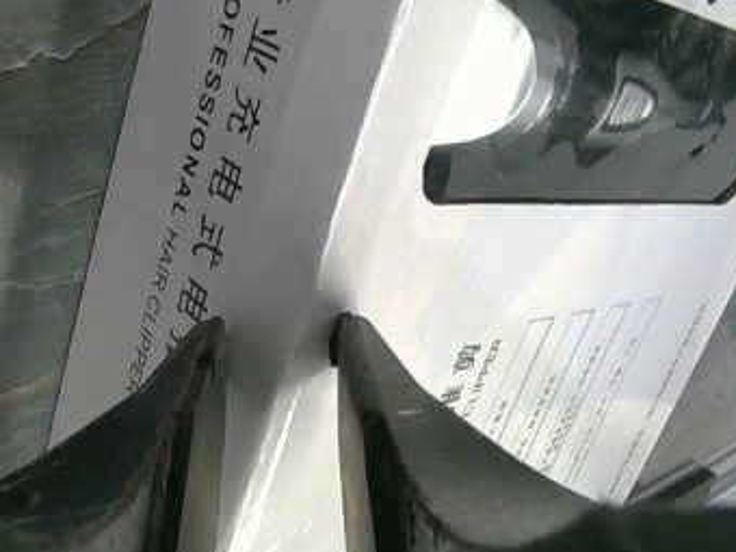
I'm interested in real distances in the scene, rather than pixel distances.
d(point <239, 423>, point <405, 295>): 38 mm.
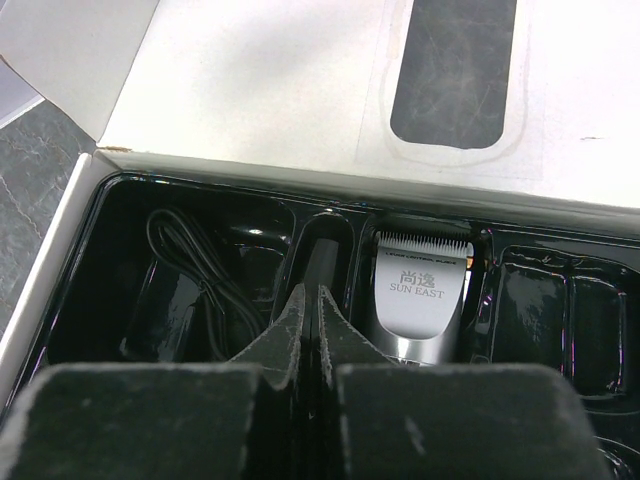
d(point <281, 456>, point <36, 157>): 320 mm.
